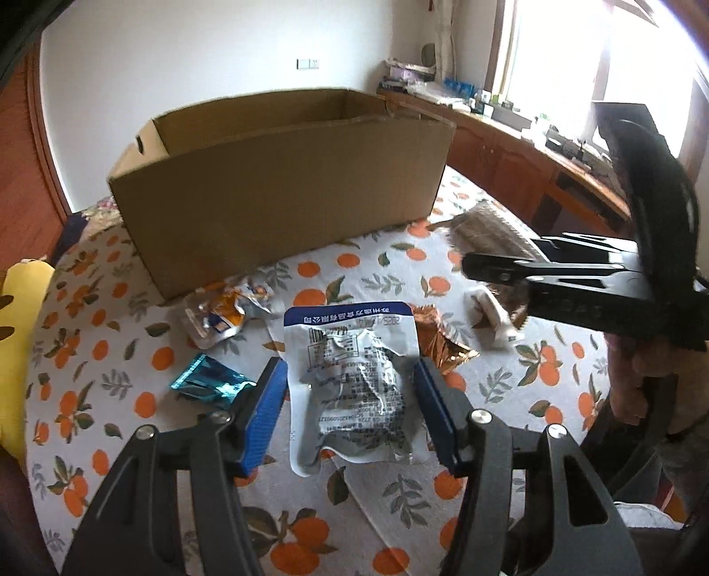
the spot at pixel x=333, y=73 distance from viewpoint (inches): 59.4
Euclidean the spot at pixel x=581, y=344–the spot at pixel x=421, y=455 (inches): 9.6
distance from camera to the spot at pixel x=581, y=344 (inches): 8.2
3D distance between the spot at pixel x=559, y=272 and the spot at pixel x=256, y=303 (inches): 7.8
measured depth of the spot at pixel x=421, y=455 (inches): 3.6
